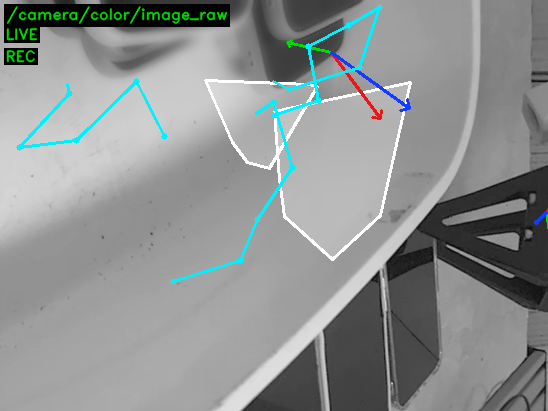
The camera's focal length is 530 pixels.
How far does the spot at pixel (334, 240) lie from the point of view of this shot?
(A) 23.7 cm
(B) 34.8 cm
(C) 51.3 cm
A
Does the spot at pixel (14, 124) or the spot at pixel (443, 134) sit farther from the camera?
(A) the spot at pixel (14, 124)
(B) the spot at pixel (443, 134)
B
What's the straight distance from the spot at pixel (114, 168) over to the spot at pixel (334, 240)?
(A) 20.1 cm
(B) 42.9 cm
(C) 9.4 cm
C
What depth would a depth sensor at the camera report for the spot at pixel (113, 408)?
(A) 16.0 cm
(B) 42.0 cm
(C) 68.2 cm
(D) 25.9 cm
A
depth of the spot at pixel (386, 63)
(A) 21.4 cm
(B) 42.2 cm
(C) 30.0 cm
C
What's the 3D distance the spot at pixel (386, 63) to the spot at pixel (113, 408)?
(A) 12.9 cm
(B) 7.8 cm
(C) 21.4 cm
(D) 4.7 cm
C
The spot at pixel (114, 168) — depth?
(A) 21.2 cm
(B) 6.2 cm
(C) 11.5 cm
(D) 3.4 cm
A
